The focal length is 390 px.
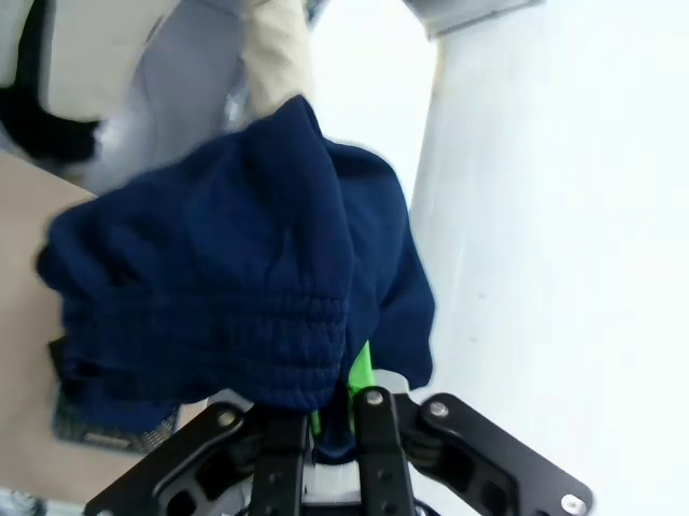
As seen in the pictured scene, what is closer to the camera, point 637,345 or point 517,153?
point 637,345

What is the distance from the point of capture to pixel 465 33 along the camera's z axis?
219.8 cm

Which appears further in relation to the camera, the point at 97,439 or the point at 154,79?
the point at 154,79

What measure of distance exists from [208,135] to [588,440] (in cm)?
200.9

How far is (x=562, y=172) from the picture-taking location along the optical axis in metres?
1.428

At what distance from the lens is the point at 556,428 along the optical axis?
1117 mm

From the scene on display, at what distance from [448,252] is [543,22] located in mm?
1530

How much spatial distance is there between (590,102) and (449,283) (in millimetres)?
1072

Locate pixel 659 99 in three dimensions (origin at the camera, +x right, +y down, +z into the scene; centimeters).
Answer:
(133.8, -72.4, 115.3)

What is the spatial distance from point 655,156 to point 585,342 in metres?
0.789

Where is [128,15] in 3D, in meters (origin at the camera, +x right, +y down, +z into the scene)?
(-0.348, -0.413, 0.471)

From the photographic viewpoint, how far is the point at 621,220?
1.185 meters

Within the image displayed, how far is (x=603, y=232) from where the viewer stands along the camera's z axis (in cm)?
123.1

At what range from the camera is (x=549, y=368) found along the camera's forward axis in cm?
121.5

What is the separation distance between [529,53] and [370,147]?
53.50 inches

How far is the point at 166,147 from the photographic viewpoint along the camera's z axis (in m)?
1.584

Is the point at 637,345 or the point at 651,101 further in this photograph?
the point at 651,101

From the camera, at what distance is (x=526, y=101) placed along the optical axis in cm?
167.5

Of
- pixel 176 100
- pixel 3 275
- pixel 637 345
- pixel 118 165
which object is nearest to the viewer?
pixel 3 275

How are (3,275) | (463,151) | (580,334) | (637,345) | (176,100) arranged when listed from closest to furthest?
(3,275), (637,345), (580,334), (176,100), (463,151)

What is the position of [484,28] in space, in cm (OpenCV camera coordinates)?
(91.0, -155.6, 207.8)

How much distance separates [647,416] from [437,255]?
113.3cm

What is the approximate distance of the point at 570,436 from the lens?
1069 millimetres
